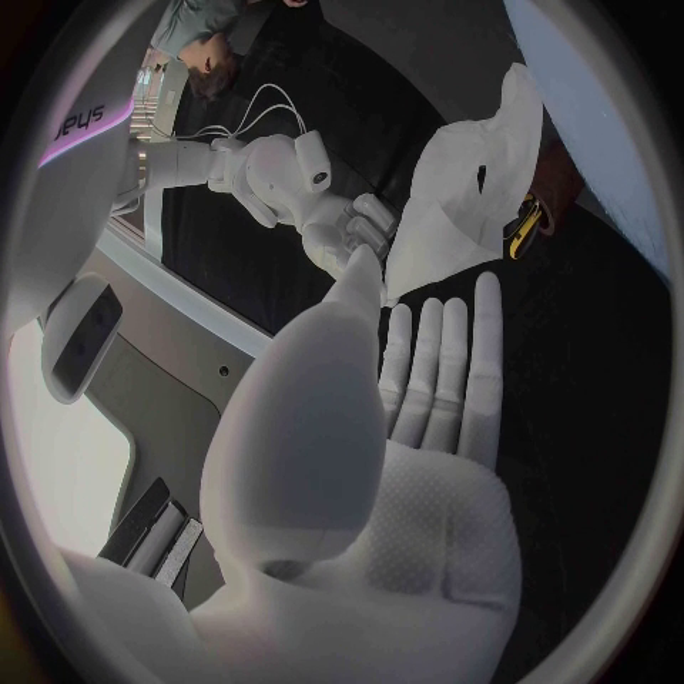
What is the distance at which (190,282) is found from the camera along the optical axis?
139.5 centimetres

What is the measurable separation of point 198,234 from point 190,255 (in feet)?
0.74

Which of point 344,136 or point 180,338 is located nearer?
point 344,136

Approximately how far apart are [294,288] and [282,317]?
0.28 meters

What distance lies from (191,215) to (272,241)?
674mm

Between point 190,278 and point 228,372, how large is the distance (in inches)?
30.78

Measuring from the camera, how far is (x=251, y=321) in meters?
1.61

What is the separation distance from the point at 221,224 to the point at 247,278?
38.2 centimetres

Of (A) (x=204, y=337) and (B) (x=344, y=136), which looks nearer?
(B) (x=344, y=136)

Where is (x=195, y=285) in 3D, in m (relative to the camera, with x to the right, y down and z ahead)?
(-1.342, -0.417, 1.409)

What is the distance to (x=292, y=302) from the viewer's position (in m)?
1.44

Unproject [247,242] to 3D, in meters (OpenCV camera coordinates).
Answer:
(-0.666, -0.549, 1.154)

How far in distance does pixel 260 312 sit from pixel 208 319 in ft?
1.60

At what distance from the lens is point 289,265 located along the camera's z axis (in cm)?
124.4

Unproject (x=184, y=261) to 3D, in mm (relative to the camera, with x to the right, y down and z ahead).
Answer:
(-1365, -559, 1255)

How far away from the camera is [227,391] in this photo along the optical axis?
136.4cm

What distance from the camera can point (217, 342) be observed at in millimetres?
1452

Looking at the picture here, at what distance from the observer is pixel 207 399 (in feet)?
4.05

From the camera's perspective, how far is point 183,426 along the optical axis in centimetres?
105.0

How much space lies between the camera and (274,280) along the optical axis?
52.27 inches
